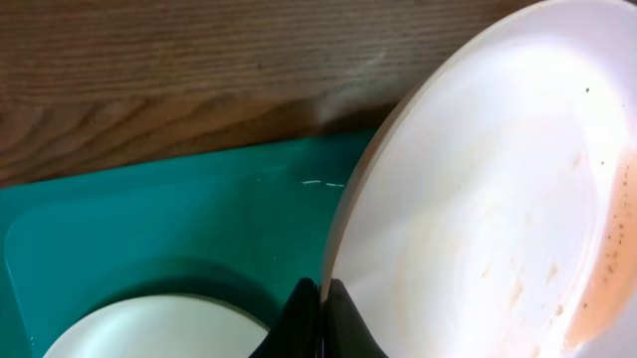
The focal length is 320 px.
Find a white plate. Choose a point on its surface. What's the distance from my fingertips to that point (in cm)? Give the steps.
Where the fingertips would meet: at (316, 294), depth ~ 9.5 cm
White plate: at (153, 326), depth ~ 21.8 cm
Forward = object depth - fingertip depth = 21.8 - 9.5 = 12.3 cm
Right of the fingertips ~ -11.2 cm
Down from the fingertips ~ 6.6 cm
Straight-line distance = sqrt(forward**2 + right**2 + down**2) = sqrt(12.3**2 + (-11.2)**2 + 6.6**2) = 17.9 cm
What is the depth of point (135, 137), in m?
0.207
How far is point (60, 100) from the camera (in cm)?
20.3
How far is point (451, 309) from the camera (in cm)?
11.6
